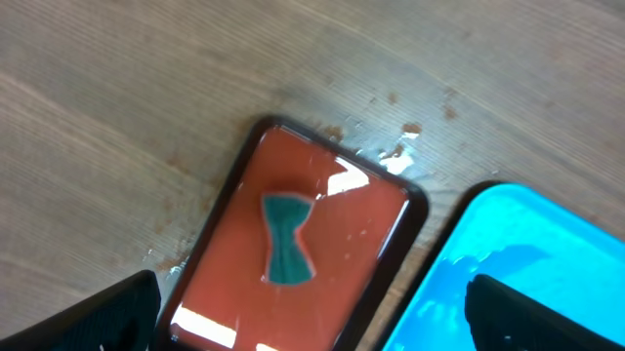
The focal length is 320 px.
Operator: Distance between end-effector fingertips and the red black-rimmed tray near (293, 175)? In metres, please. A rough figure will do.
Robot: 0.24
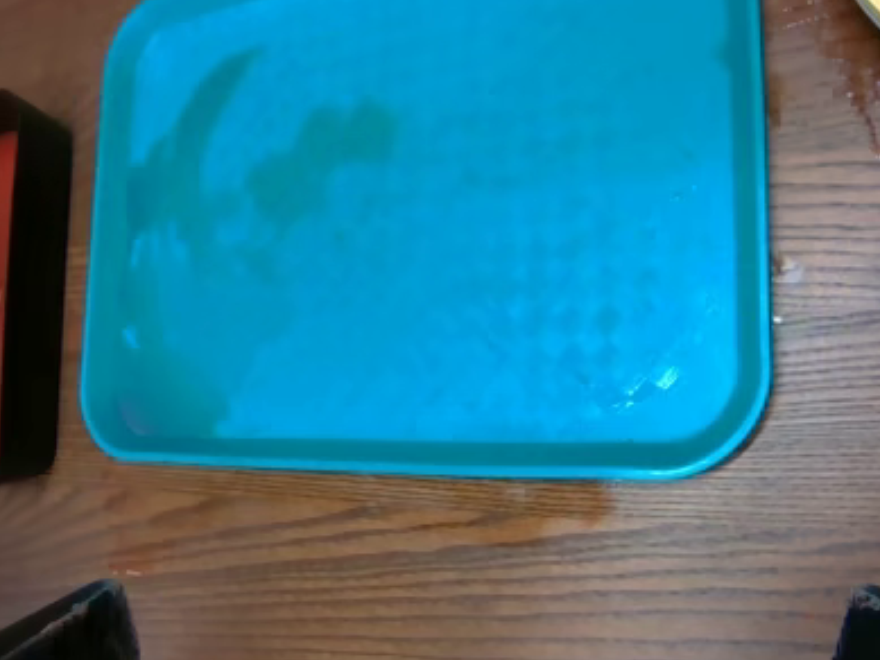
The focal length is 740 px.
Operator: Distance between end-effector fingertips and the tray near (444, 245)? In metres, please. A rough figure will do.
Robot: 0.30
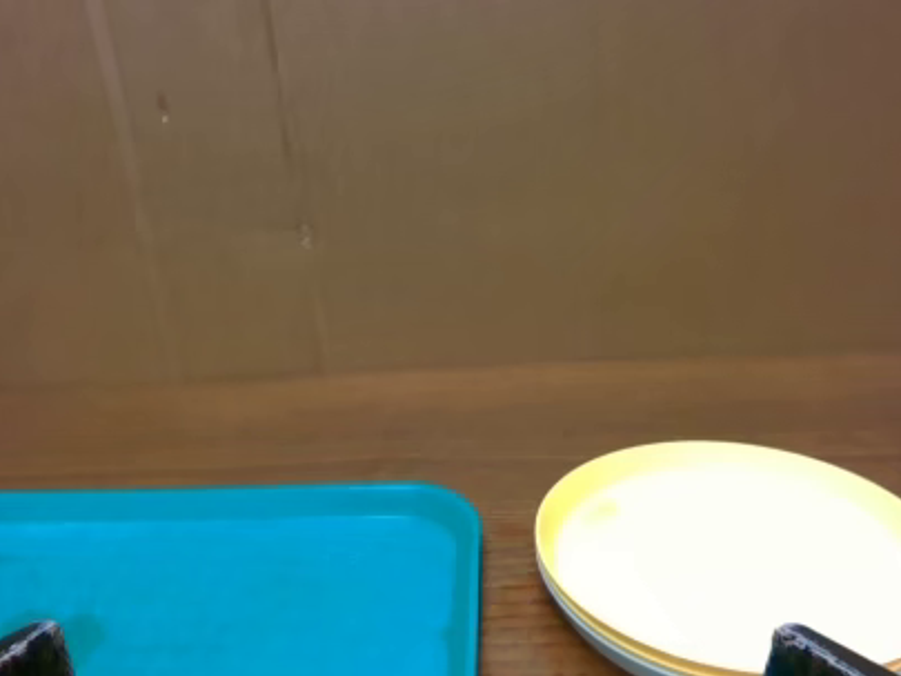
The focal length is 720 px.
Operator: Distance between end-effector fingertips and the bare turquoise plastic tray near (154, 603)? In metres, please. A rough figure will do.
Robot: 0.33
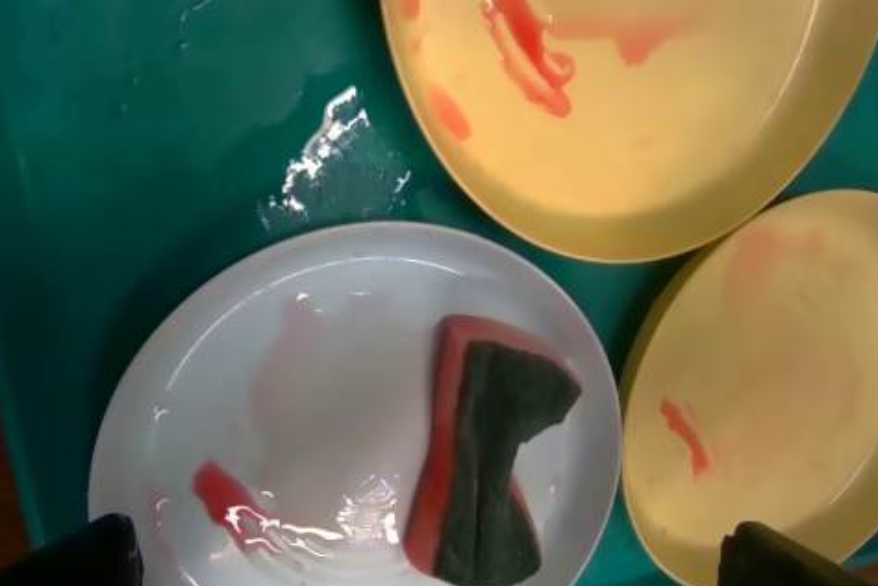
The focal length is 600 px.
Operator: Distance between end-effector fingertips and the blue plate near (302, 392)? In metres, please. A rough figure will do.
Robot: 0.12
